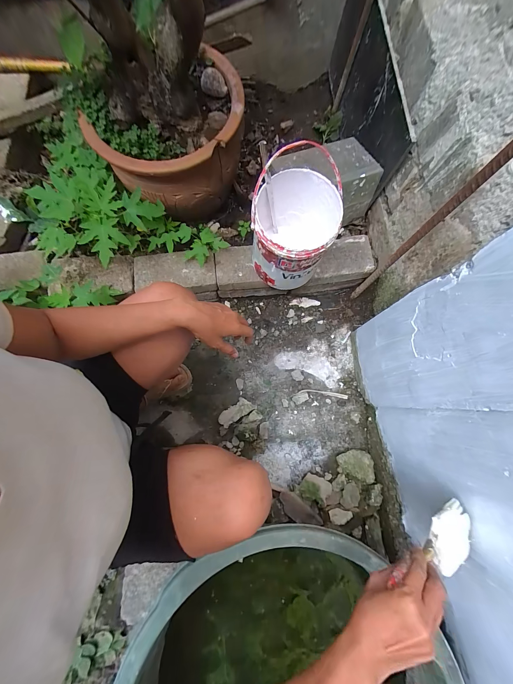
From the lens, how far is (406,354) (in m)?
0.493

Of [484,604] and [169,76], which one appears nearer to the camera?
[484,604]

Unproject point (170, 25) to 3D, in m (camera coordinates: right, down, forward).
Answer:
(-0.140, -0.514, 0.402)

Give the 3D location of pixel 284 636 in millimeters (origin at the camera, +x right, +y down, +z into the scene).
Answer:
(60, 633, 532)

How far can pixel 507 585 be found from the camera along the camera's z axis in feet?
1.147

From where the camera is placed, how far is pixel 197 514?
0.335m

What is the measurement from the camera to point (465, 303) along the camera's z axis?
0.359m

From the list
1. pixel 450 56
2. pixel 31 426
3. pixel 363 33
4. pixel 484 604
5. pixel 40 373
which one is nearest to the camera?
pixel 31 426

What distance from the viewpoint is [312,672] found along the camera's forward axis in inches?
10.46

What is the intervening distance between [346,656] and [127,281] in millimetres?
755

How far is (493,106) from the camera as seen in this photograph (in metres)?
0.421

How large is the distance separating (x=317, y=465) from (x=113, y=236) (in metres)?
0.780

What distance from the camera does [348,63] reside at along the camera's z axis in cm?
71.7

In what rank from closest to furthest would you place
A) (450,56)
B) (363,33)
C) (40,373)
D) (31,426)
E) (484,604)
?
(31,426)
(40,373)
(484,604)
(450,56)
(363,33)

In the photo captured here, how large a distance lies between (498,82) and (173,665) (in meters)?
1.258

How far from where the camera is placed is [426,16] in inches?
19.38

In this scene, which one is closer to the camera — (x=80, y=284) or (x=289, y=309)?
(x=80, y=284)

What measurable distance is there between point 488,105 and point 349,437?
2.463 feet

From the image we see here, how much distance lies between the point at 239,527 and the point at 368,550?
276 millimetres

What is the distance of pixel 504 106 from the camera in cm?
41.9

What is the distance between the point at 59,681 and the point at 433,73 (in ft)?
3.087

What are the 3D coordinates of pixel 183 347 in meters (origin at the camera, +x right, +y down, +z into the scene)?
(-0.127, 0.010, 0.429)
